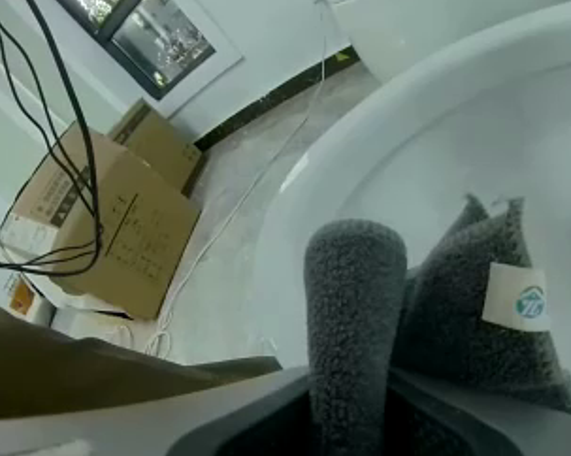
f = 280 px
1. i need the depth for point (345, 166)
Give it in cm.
It's roughly 23.4 cm from the lens.
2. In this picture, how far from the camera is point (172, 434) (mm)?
That's 61 mm.
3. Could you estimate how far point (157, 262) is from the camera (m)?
Close to 1.195 m.
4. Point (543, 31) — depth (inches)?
Somewhere near 5.9 in.
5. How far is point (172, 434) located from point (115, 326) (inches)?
Straight line: 65.3 in.
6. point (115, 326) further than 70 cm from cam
Yes.
